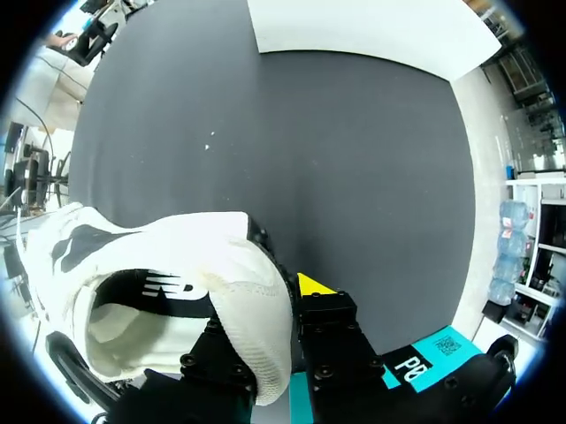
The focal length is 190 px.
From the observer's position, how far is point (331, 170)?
0.551ft

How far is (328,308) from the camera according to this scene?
7.2cm

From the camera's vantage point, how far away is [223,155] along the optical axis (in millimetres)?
167

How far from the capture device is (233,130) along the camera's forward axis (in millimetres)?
166

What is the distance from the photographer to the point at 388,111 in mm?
164

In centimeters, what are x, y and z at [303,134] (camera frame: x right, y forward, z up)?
(1.8, 16.6, 6.9)

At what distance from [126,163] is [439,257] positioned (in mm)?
414

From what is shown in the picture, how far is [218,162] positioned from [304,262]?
12.5 cm

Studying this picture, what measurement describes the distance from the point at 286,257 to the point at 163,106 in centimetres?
22.3

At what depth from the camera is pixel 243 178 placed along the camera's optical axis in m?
0.168

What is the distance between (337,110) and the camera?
0.541 ft

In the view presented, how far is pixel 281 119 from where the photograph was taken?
16.6 centimetres

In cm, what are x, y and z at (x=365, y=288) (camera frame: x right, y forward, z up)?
(8.7, 17.4, -8.6)

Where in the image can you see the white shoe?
(176, 291)
